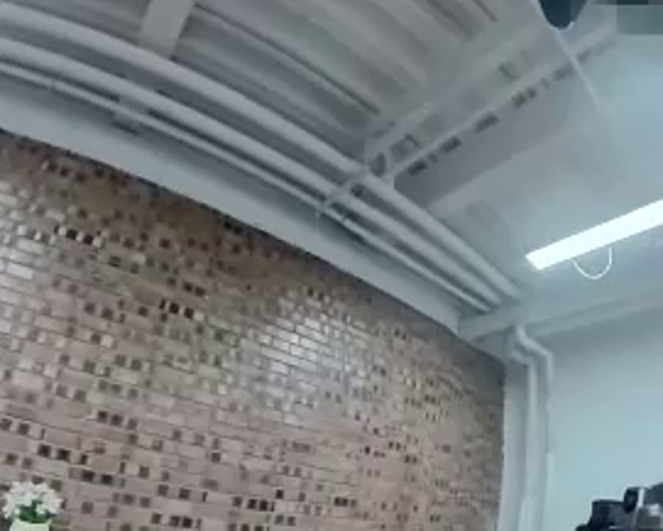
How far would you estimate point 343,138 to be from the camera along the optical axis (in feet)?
7.283

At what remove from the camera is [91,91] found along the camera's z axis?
55.25 inches

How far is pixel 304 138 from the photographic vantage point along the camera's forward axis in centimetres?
174.4

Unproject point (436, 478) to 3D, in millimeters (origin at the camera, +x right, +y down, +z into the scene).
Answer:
(813, 1410, 2387)

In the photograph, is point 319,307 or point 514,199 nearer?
point 319,307

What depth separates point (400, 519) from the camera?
202.7 centimetres

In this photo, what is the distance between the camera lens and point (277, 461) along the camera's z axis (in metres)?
1.595

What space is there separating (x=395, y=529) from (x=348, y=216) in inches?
74.50

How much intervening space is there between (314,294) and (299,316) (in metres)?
0.187

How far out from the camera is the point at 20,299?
1.083m

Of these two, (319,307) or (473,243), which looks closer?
(319,307)

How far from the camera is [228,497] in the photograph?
135.8cm

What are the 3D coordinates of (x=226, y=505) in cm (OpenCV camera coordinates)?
(-40.0, 103.5, 133.7)

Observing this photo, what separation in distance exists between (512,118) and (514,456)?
268.3 cm

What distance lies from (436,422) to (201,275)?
1.937 meters

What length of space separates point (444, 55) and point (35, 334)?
2.209m

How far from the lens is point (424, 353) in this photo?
8.869 ft

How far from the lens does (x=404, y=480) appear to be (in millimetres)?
2158

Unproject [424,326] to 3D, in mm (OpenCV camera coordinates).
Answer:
(691, 429, 2812)

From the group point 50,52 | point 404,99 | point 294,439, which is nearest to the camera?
point 50,52

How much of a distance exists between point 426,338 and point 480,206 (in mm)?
992

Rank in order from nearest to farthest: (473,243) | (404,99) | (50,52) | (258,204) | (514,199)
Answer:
(50,52) → (404,99) → (258,204) → (514,199) → (473,243)

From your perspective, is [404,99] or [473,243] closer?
[404,99]
